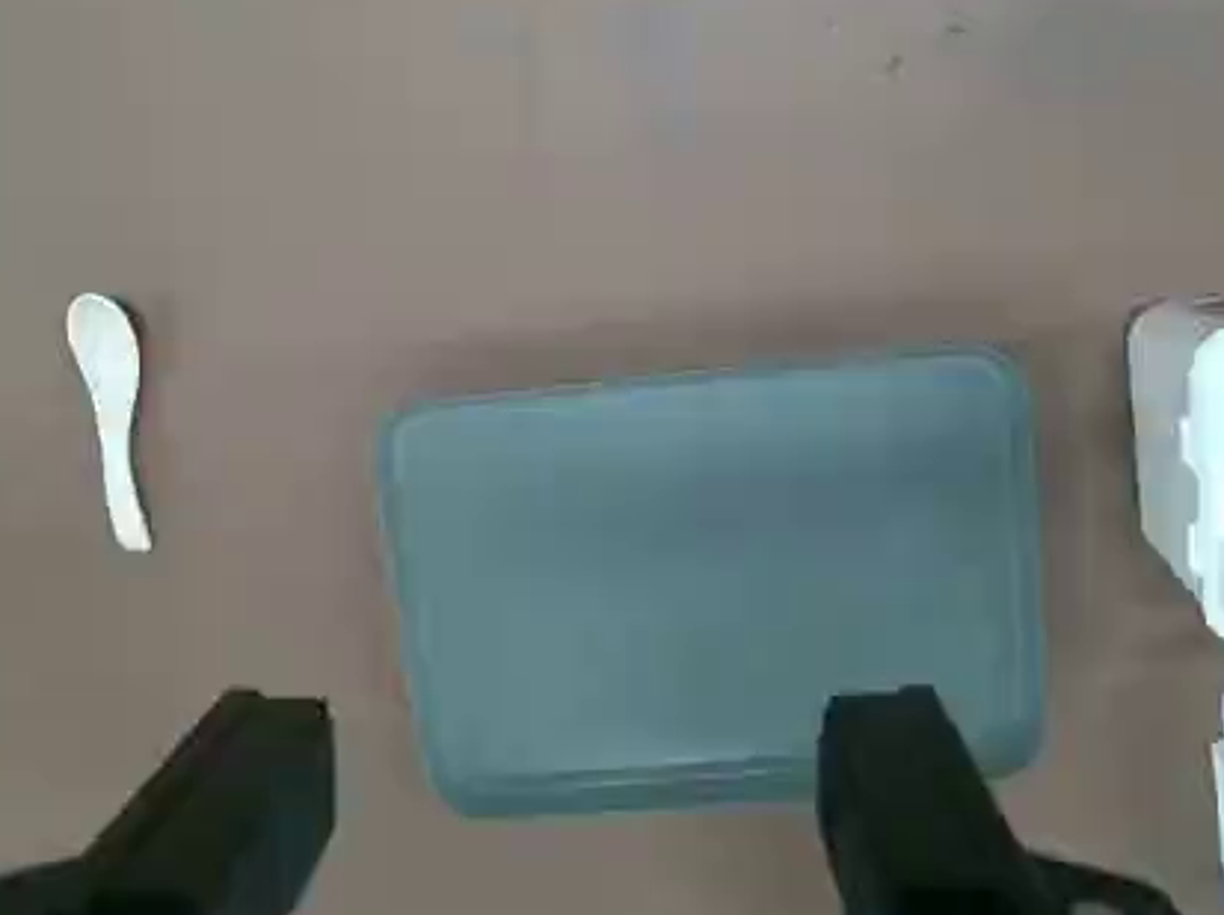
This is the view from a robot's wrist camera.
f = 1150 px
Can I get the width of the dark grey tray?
Roughly 25.0 centimeters.
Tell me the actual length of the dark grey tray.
Roughly 35.5 centimeters.
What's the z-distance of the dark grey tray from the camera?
Roughly 62.6 centimeters.
